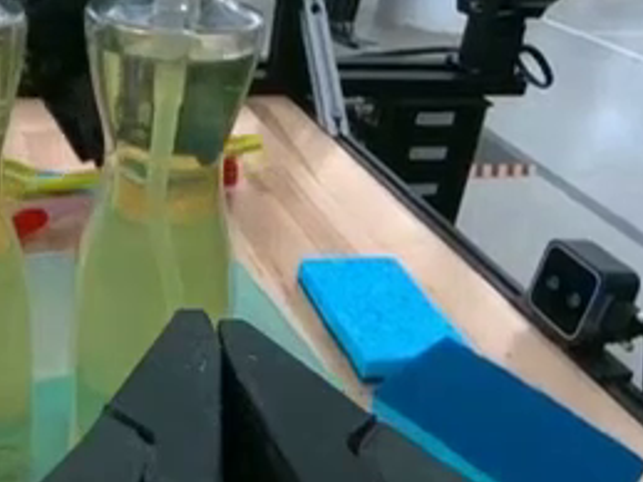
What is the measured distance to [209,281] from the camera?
0.307m

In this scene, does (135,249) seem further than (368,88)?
No

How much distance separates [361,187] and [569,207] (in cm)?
208.0

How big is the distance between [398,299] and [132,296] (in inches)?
8.65

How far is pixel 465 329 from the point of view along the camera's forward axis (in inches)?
19.22

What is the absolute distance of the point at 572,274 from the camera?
475mm

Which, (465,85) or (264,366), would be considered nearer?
(264,366)

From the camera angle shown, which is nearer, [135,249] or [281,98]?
[135,249]

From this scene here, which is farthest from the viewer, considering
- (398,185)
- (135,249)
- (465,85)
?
(465,85)

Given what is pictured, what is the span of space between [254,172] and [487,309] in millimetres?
211

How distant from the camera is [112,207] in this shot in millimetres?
285

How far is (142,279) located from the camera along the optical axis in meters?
0.292

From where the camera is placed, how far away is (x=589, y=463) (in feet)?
1.220

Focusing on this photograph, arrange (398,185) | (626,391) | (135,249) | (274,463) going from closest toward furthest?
1. (274,463)
2. (135,249)
3. (626,391)
4. (398,185)

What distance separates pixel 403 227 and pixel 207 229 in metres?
0.309

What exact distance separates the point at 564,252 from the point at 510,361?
2.66 inches

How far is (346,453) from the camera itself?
7.0 centimetres

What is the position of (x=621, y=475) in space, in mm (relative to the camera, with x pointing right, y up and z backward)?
(121, -97, -368)

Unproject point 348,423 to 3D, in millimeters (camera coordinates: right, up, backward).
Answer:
(2, -17, -77)

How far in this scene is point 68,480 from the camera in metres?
0.061

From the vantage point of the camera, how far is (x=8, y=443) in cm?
28.2

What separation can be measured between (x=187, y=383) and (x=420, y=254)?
0.483 metres

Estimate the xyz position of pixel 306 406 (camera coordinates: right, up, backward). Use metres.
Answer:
(-0.002, -0.016, -0.079)
